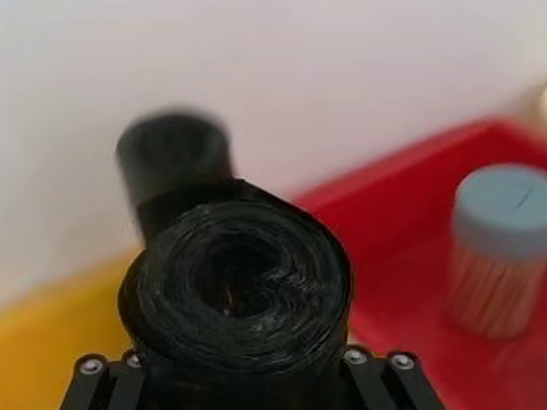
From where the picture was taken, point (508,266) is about 0.31 metres away.
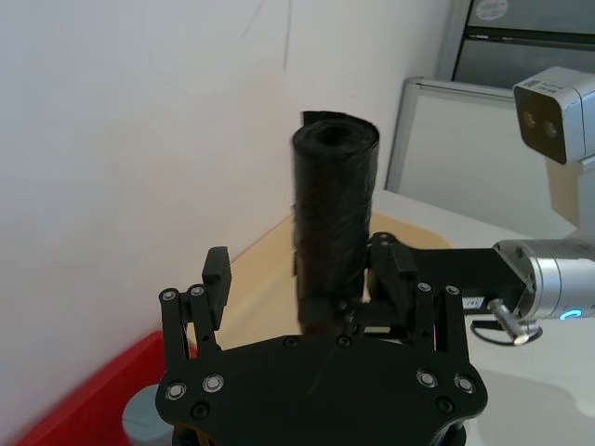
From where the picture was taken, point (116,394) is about 0.36 metres away.
